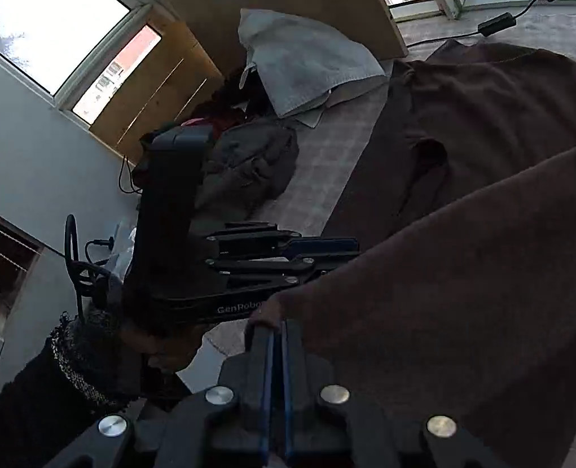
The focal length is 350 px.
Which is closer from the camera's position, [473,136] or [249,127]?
[473,136]

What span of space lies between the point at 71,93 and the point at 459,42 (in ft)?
3.13

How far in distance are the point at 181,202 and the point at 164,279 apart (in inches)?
2.01

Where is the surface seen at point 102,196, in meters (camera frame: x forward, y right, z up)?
(0.878, -0.520, 0.108)

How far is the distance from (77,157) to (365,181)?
83.7 cm

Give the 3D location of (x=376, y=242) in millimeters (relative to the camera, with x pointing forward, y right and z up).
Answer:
(341, 88, -8)

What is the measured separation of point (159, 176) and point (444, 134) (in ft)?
1.05

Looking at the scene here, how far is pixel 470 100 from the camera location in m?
0.35

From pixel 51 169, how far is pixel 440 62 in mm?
976

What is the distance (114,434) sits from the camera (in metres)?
0.06

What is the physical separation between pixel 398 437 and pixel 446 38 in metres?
0.58

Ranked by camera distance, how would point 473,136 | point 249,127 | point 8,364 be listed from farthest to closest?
point 8,364 > point 249,127 > point 473,136

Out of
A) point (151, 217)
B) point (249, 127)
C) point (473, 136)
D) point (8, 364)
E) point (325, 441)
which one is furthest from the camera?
point (8, 364)

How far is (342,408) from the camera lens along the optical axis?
7.3 cm

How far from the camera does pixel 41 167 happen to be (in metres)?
0.80

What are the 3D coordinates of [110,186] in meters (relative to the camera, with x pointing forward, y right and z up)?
(0.884, -0.498, 0.135)

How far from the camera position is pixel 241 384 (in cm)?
8.5

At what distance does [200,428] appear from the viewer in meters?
0.07

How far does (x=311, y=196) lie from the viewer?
47.5 centimetres

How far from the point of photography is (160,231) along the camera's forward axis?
0.688ft

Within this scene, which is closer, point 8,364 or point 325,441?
point 325,441

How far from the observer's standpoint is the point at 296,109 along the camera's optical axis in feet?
1.94

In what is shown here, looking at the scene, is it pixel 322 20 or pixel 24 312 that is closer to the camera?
pixel 322 20
